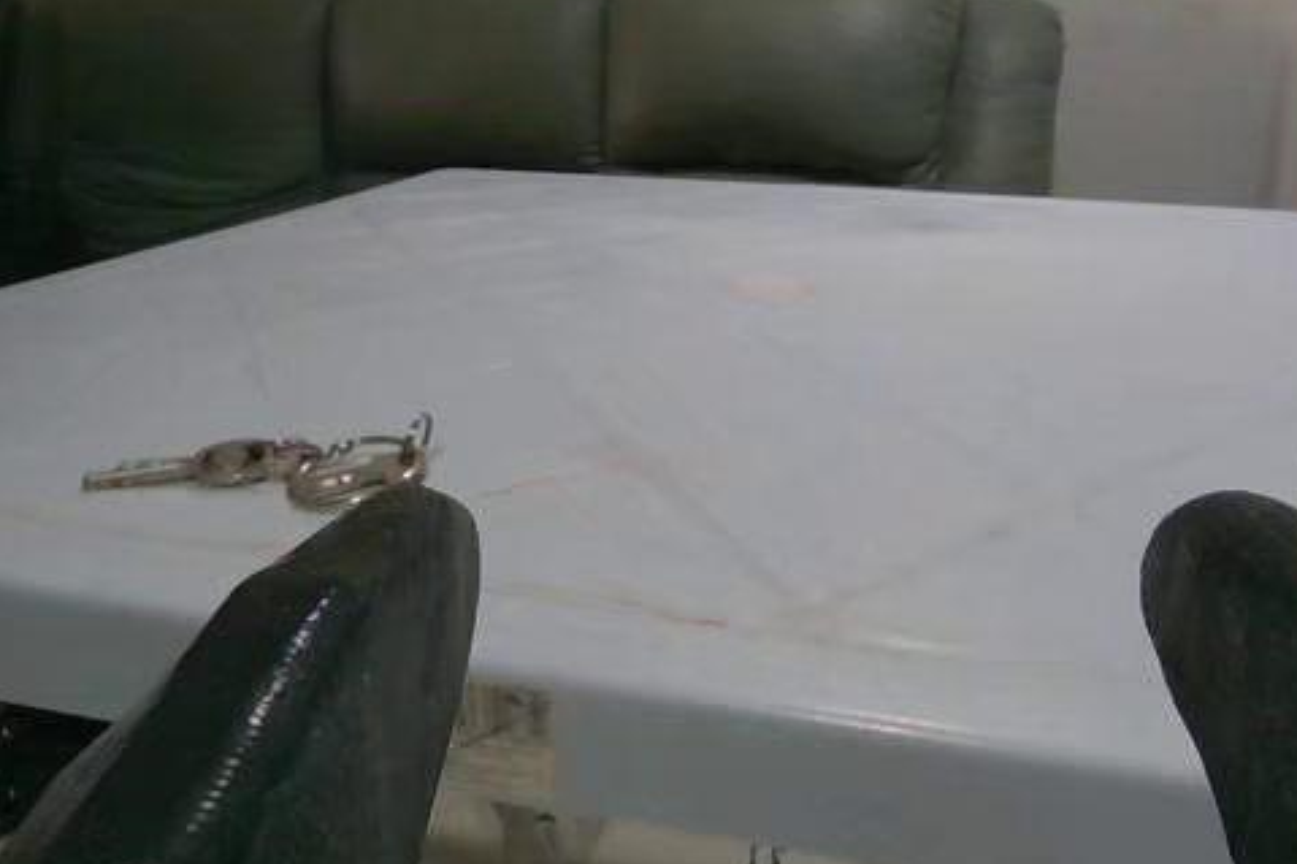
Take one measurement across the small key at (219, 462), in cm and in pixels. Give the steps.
True size ≈ 6.1 cm
Opposite edges: (114, 465), (306, 461)
Apparent size = √((306 - 114)² + (465 - 461)²) = 192 px
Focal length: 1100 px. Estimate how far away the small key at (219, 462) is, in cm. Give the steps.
Distance from the camera = focal length × true size / apparent size = 1100 × 6.1 / 192 = 34.9 cm
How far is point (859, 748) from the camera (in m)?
0.241
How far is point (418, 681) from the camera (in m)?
0.084
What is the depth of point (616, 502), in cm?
34.0
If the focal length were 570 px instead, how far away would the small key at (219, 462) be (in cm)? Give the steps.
Distance from the camera = focal length × true size / apparent size = 570 × 6.1 / 192 = 18.1 cm
